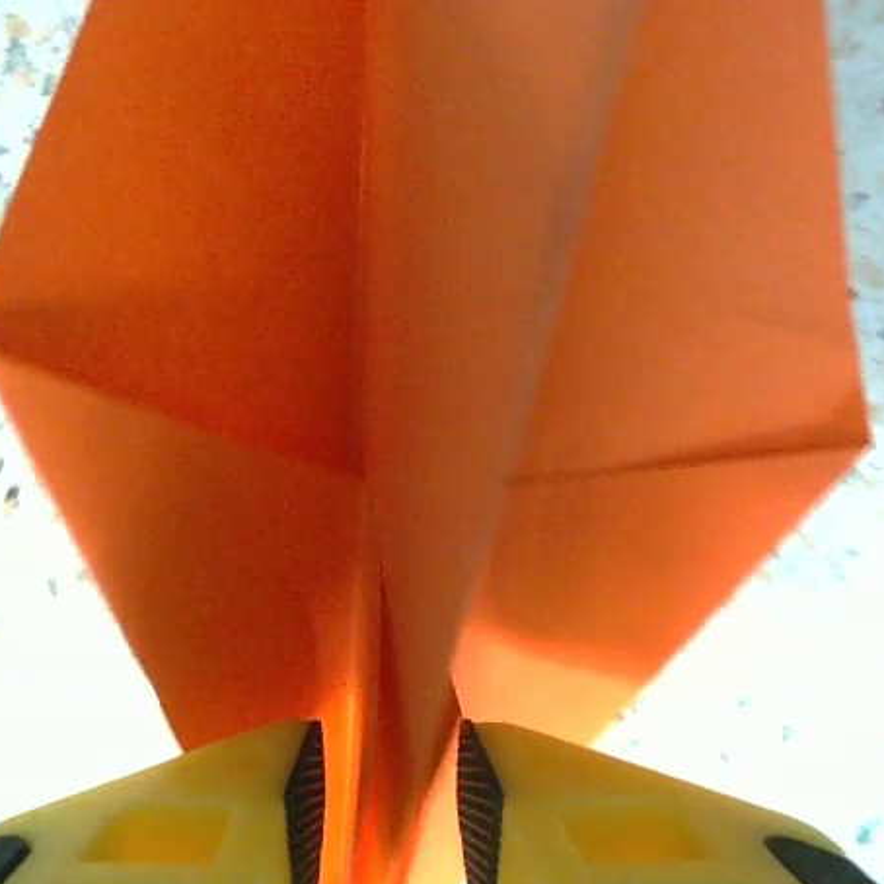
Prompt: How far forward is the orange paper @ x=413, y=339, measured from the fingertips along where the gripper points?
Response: 1.6cm

